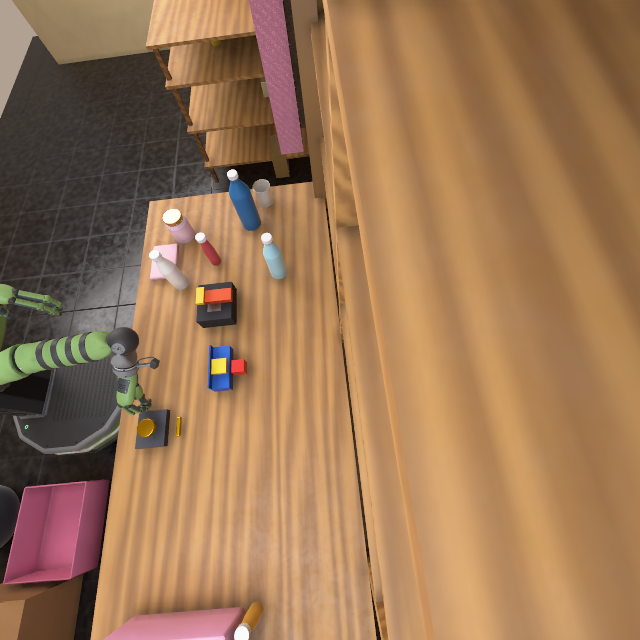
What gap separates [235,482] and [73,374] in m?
1.34

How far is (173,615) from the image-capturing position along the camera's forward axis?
34.14 inches

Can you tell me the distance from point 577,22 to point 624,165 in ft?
0.48

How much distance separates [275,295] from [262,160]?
1567 mm

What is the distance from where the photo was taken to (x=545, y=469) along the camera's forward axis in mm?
147

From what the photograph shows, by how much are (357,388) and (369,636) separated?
783 millimetres

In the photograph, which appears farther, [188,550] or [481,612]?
[188,550]

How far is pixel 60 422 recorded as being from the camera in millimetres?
1705

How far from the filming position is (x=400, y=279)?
187mm

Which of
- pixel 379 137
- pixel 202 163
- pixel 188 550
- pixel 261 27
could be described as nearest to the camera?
pixel 379 137

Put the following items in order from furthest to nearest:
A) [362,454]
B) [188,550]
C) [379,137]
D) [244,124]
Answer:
[244,124], [188,550], [362,454], [379,137]

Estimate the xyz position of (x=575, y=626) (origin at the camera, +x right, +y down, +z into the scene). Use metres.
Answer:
(0.096, 0.115, 0.127)

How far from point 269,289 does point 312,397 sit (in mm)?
424

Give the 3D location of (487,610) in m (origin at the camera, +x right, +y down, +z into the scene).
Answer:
(0.065, 0.112, 0.130)

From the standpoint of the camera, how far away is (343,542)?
92.2 cm

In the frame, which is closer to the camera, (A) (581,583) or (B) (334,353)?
(A) (581,583)

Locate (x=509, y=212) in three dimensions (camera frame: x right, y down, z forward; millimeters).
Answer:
(111, -63, 198)

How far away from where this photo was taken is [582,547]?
0.14 m

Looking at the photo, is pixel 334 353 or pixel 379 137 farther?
pixel 334 353

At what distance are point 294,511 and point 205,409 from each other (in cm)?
41.1

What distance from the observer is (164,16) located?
1.78 metres

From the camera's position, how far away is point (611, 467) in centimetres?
14.5

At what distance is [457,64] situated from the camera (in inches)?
9.87
